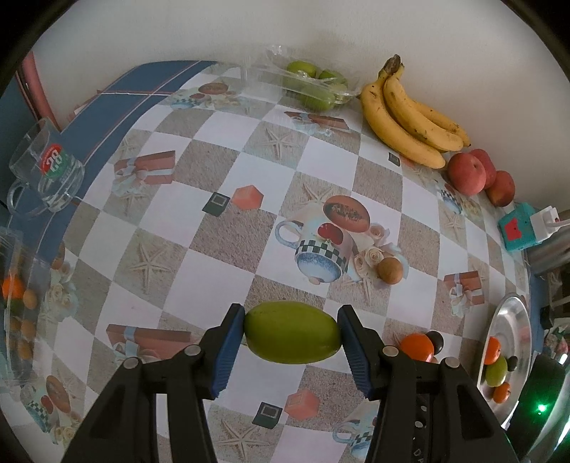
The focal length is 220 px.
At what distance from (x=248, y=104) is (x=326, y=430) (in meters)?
0.40

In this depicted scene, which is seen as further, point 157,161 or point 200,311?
point 157,161

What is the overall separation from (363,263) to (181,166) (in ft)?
0.71

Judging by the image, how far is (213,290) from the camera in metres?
0.17

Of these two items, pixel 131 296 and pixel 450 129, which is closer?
pixel 131 296

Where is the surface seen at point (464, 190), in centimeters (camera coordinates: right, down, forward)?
(28.3, -9.8, 25.9)

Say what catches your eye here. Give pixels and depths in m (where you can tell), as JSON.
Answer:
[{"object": "green oval fruit", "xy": [292, 333], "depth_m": 0.101}, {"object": "teal box", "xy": [520, 232]}, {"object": "glass mug", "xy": [46, 175]}]

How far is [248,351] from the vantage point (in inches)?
6.41

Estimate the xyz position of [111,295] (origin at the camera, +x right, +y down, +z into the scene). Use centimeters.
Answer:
(-16.8, 4.2, 15.4)

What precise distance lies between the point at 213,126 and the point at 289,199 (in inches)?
5.61

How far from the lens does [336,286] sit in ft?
0.63

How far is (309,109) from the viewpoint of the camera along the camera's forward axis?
273mm

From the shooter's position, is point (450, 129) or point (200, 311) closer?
point (200, 311)

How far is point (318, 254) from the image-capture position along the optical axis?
200 mm

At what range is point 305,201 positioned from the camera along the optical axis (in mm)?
216

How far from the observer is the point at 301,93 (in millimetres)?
245

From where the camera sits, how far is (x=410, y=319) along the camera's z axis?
193mm

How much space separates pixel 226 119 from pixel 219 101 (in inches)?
2.15
